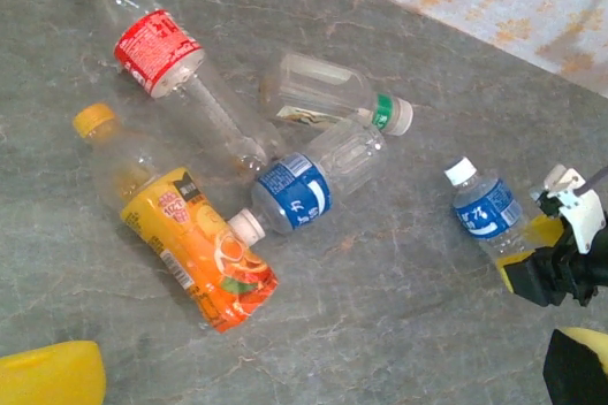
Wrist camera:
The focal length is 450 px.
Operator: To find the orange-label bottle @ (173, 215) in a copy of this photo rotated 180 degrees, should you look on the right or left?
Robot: Right.
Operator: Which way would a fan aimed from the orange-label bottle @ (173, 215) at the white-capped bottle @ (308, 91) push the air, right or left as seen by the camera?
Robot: Right.
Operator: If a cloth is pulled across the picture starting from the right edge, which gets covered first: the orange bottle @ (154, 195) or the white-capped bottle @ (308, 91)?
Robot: The white-capped bottle.
